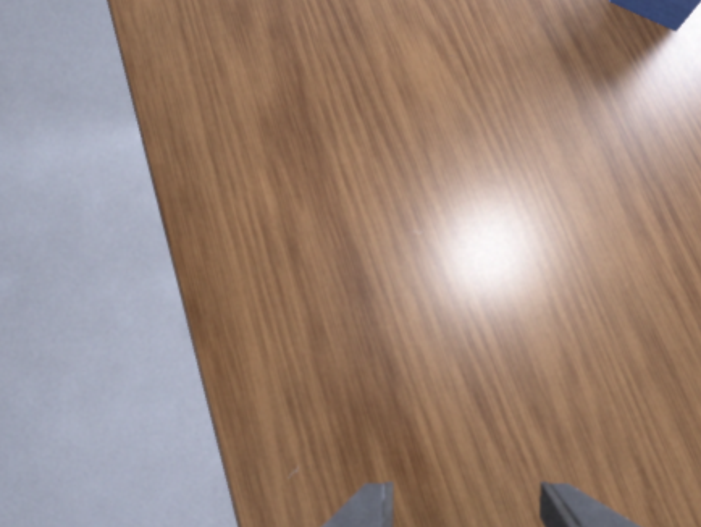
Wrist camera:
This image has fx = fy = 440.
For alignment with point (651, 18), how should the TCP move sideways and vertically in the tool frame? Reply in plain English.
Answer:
The end effector points straight at point (651, 18) after shifting 4.3 inches to the right and 6.6 inches up.
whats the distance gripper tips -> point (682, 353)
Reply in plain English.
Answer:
From the fingertips, the distance to point (682, 353) comes to 5.2 inches.
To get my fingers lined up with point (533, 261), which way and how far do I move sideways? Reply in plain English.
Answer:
The arm's lateral step to align the jaws with point (533, 261) is 1.6 inches to the right.
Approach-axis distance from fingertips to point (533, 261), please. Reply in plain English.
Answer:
Ignoring sideways offset, point (533, 261) is ahead of the fingertips along the gripper's pointing direction by 3.7 inches.
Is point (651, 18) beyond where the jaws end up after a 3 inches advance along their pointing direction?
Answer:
Yes
